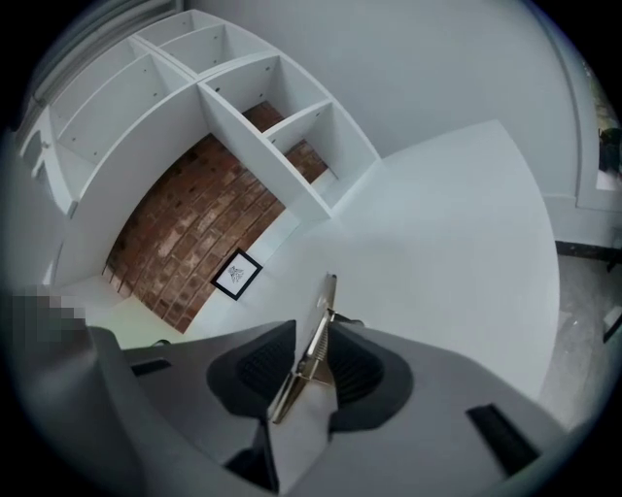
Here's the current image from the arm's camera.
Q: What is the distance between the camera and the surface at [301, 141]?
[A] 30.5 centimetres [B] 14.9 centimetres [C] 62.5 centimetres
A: [C]
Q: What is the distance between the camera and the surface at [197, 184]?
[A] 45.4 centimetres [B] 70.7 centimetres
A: [A]
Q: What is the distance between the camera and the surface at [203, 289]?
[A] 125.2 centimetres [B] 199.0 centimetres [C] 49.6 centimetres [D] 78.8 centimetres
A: [C]
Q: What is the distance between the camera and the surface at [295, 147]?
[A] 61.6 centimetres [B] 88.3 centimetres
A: [A]
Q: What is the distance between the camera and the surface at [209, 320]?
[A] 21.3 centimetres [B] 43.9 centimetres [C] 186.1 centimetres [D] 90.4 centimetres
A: [B]
